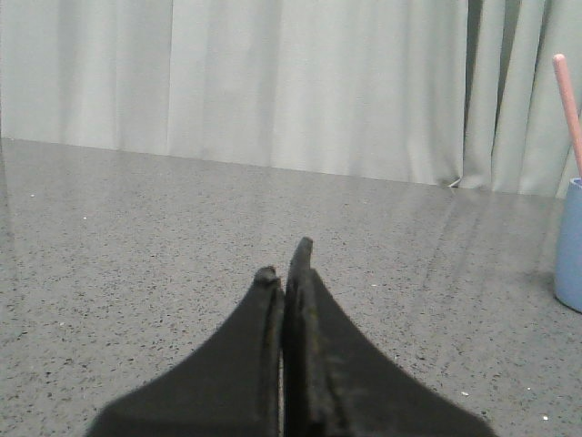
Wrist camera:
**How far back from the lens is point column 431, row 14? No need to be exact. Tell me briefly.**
Approximately 72 centimetres.

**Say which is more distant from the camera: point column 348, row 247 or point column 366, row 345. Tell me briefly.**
Point column 348, row 247 is deeper.

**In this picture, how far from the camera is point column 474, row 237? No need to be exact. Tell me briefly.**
Approximately 55 centimetres.

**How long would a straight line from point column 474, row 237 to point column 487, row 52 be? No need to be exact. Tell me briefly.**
It's about 35 centimetres.

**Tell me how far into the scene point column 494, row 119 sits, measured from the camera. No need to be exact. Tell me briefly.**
Approximately 78 centimetres.

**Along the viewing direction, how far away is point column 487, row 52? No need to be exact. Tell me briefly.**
73 centimetres.

